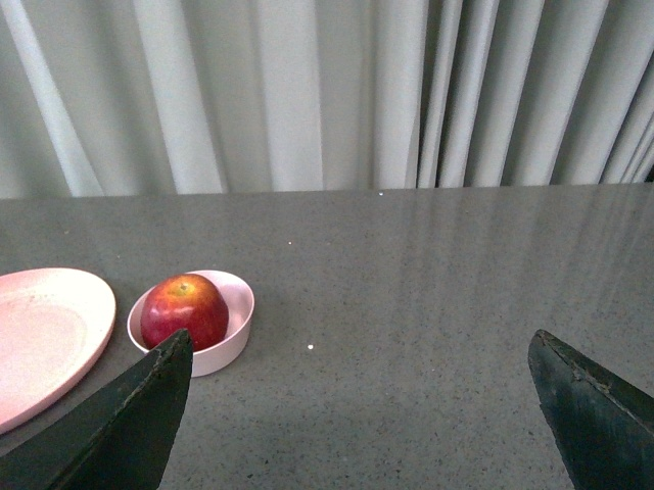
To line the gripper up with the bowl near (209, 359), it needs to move 4 inches to the left.
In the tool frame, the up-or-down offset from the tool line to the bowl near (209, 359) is 7 inches down.
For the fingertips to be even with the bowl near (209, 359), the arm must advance 7 inches.
